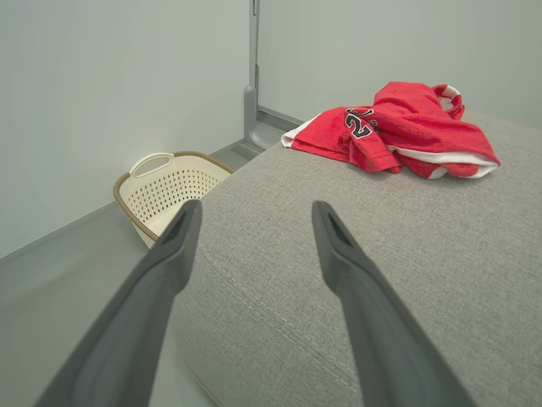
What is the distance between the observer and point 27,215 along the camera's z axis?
1.649 ft

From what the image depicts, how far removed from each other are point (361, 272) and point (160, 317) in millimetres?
54

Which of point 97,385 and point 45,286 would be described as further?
point 45,286

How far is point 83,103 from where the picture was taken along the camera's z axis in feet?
1.60

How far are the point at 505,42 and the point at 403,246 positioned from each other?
0.69 m

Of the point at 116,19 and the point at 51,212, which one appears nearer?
the point at 116,19

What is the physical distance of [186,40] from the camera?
586mm

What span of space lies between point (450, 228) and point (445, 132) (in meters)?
0.10

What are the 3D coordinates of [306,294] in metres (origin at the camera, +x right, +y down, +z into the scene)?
(0.025, 0.064, 0.201)

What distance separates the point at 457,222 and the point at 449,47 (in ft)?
2.13

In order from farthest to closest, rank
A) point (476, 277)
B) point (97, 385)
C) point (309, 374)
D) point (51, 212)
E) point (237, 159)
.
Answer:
point (237, 159), point (51, 212), point (476, 277), point (309, 374), point (97, 385)

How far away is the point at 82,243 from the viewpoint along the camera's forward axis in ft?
1.84

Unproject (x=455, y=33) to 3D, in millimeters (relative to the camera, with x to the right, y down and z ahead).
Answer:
(436, -400, 655)

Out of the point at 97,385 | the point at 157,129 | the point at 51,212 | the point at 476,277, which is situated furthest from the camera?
the point at 157,129

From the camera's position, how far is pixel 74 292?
1.577 feet

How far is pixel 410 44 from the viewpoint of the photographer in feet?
2.37

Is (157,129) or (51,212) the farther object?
(157,129)

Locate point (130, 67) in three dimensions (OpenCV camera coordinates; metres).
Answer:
(-0.283, -0.275, 0.523)

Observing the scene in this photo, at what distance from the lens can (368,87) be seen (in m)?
0.84

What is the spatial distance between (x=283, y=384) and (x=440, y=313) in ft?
0.37

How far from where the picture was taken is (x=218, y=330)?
206 millimetres

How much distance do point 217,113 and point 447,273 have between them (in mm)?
701

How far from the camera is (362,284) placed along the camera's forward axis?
0.07 m
